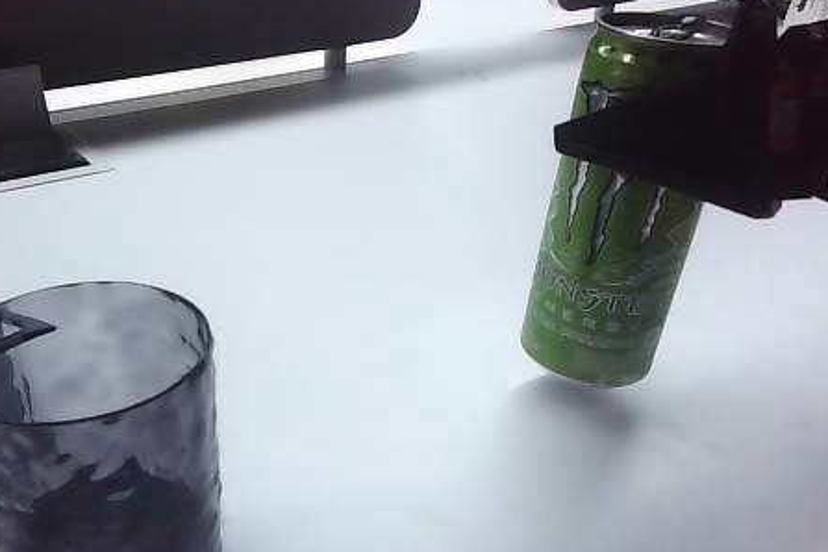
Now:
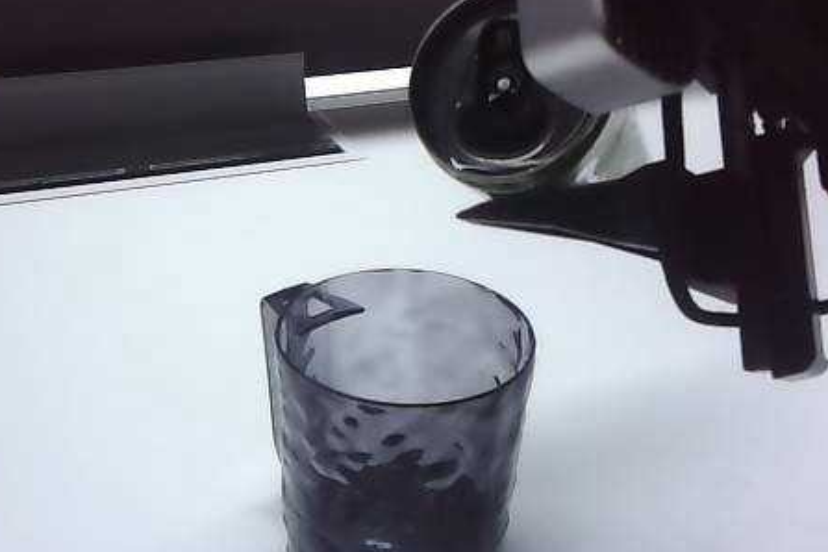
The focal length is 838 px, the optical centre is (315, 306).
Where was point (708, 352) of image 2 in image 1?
[430, 326]
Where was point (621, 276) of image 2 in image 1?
[356, 263]
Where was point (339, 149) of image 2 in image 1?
[86, 161]
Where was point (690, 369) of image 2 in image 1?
[413, 344]
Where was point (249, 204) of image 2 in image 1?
out of view
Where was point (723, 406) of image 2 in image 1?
[440, 374]
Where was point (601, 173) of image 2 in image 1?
moved
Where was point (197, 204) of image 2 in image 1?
out of view
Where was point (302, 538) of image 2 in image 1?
out of view
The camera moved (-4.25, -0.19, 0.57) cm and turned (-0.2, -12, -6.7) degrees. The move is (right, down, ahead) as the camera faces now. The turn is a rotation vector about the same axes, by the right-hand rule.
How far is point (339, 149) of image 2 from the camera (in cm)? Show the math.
Same point in image 1: (86, 161)
Lens distortion: small
Corrected for the turn = (86, 161) rotated by (0.2, 12, 6.7) degrees = (284, 148)
Disparity in x = 284 - 339 = -55 px
Pixels from centre = 284 - 315 = -31 px
Depth = (focal length * move right - pixels from centre * move ahead) / disparity = (838 * (-4.25) - (-31) * 0.57) / (-55) = (-3561.5 - (-17.67)) / (-55) = -3543.83 / (-55) = 64.4 cm
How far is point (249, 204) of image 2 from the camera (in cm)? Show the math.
Same point in image 1: out of view, so can't triangulate
Depth by eye ~ 56.6 cm
